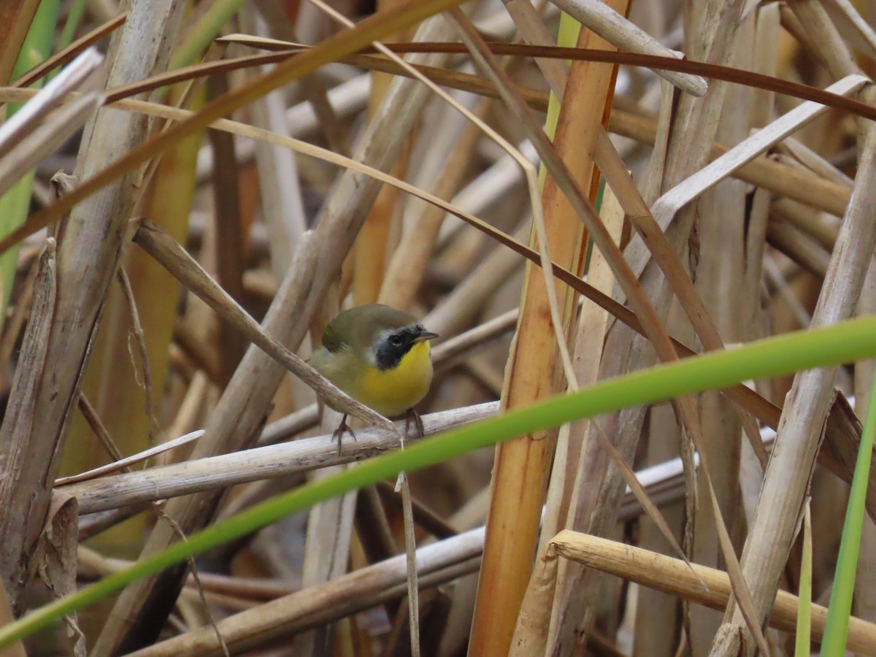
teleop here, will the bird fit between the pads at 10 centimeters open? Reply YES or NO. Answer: YES
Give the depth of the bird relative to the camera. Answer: 56.5 centimeters
